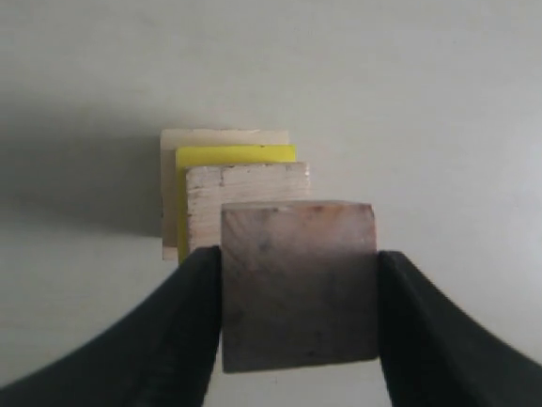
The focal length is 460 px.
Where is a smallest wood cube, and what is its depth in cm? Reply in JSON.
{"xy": [299, 274], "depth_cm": 10.0}
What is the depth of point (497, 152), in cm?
43.1
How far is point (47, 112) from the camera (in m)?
0.33
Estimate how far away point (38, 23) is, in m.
0.33
